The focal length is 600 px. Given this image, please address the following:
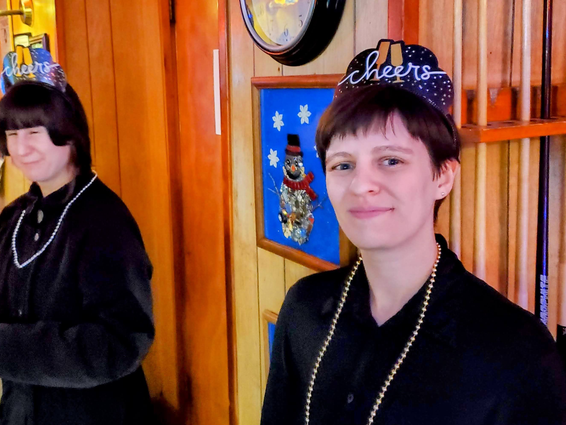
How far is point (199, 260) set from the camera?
215 cm

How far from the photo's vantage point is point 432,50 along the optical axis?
116 cm

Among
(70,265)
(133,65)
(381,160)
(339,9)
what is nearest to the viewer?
(381,160)

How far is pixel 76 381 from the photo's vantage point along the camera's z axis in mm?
1412

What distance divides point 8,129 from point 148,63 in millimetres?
806

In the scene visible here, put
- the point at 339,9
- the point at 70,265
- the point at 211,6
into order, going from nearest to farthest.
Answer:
the point at 339,9 → the point at 70,265 → the point at 211,6

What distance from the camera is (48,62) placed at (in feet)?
5.44

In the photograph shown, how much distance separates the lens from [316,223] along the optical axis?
1.34 meters

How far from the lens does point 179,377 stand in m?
2.36

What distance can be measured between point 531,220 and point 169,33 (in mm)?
1393

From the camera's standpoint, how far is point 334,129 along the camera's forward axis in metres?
0.97

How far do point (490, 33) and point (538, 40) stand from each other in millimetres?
146

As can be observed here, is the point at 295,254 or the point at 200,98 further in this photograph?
the point at 200,98

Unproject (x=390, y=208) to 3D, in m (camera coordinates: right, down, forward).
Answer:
(0.16, -0.01, 0.91)

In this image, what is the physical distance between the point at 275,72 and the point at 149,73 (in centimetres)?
97

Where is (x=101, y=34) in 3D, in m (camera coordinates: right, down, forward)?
(-0.75, -0.73, 2.48)

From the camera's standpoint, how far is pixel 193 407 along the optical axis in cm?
235

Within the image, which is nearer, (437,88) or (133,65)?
(437,88)

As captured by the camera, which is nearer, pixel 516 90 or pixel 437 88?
pixel 437 88

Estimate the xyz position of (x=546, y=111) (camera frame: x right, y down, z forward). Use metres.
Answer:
(0.56, -0.21, 1.28)

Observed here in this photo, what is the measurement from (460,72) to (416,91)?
0.21 meters

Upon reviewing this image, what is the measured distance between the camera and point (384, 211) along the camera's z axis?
35.7 inches

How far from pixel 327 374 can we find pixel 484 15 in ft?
2.35
